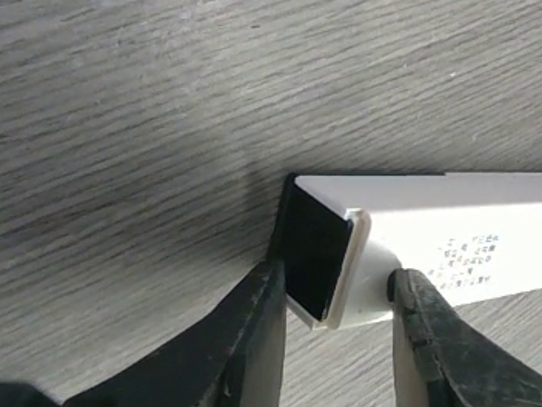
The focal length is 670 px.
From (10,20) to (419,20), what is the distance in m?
0.088

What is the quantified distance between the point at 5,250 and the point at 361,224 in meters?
0.066

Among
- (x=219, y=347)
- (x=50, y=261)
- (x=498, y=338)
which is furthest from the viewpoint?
(x=498, y=338)

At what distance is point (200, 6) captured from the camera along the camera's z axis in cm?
12.1

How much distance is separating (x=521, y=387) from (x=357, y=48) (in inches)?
3.49

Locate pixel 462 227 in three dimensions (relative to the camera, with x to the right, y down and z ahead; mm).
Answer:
(45, 6, 151)

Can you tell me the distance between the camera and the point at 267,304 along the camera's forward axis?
0.392 ft

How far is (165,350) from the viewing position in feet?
0.319

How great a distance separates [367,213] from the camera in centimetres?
13.4

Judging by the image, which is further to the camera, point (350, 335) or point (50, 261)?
point (350, 335)

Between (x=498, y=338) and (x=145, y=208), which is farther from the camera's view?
(x=498, y=338)

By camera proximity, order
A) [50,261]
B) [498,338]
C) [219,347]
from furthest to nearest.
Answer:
1. [498,338]
2. [50,261]
3. [219,347]

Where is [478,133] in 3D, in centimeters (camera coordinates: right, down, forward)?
(5.8, -2.0, 18.1)

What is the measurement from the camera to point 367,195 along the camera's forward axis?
0.144 m

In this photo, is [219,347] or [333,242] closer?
[219,347]

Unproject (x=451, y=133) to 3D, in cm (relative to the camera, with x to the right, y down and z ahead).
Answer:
(4.9, -1.9, 17.5)

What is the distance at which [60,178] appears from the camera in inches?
4.79

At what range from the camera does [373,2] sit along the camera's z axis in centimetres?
14.2

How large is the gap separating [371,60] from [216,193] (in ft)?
0.151

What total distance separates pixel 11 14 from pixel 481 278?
0.390 ft

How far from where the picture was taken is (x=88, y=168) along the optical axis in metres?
0.124

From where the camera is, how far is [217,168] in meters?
0.139
